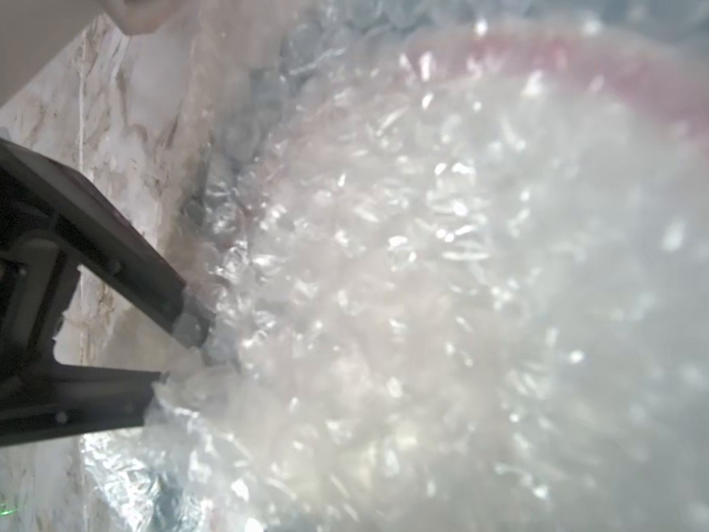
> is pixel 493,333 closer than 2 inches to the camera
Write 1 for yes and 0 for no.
0
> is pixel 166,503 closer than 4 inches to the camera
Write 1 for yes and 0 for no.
0
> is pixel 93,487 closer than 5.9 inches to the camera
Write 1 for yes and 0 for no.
0
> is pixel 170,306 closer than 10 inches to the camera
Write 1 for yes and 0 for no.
1
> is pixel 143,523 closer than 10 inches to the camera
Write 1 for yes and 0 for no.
1
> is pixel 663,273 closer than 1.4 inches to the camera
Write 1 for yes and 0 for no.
0
